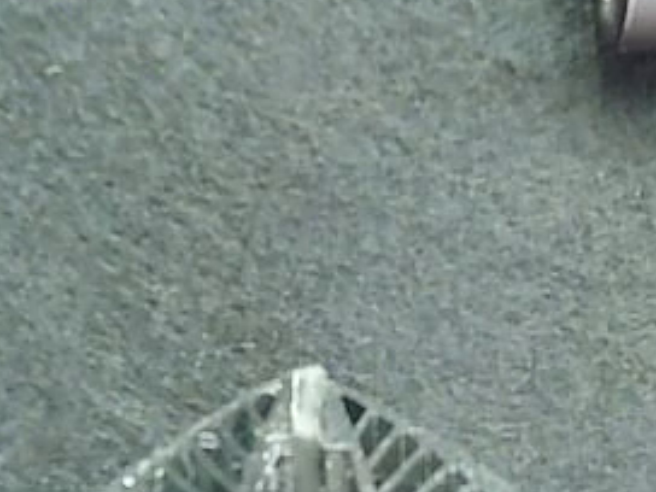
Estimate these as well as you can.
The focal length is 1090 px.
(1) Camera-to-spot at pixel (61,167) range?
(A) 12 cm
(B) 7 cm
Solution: (A) 12 cm
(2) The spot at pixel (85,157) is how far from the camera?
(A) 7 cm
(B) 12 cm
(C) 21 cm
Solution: (B) 12 cm
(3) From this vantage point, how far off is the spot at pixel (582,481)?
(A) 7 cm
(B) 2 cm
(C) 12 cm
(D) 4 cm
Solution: (C) 12 cm
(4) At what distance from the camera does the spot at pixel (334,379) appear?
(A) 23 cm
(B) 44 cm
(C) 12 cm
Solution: (C) 12 cm
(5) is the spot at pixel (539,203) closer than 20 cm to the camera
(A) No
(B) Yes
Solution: (B) Yes
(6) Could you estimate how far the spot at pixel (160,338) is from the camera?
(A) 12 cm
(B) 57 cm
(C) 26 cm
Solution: (A) 12 cm
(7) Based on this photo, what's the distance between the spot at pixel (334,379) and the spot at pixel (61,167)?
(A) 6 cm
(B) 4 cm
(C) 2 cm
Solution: (B) 4 cm
